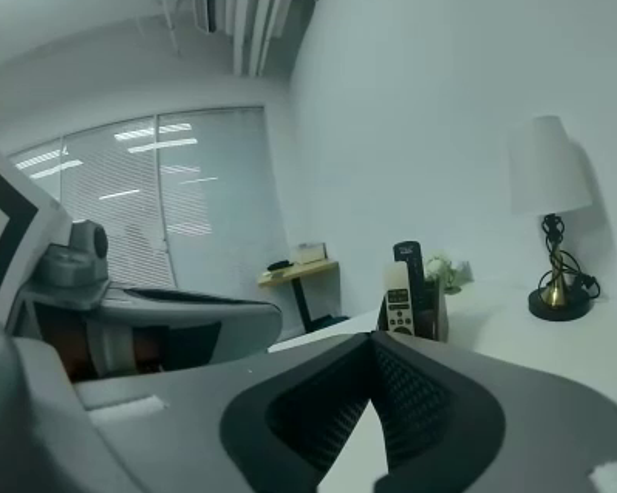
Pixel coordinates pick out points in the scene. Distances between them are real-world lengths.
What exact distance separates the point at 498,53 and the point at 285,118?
2.257 meters

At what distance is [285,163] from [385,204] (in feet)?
5.173

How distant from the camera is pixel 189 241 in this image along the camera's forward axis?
217.4 cm

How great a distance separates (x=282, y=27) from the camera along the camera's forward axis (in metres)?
1.589

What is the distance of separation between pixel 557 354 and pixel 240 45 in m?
2.707

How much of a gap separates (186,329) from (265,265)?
88.12 inches

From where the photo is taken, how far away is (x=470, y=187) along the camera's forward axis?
0.531 meters

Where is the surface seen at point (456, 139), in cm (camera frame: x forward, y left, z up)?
(53.3, -41.5, 30.8)

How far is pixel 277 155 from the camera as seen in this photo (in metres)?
2.287

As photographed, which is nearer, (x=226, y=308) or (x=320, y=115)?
(x=226, y=308)

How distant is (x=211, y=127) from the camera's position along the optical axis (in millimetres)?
2161

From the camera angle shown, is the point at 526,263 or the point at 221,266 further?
the point at 221,266

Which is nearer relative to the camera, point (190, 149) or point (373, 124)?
point (373, 124)

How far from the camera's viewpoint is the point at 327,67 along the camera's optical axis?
1.277 m

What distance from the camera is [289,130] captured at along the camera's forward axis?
2.296 meters

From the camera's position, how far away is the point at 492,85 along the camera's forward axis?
37.1 cm

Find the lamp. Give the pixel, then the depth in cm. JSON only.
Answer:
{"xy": [551, 172], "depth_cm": 23.8}

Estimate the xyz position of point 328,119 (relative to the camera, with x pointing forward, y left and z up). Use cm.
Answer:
(140.6, -10.1, 82.9)
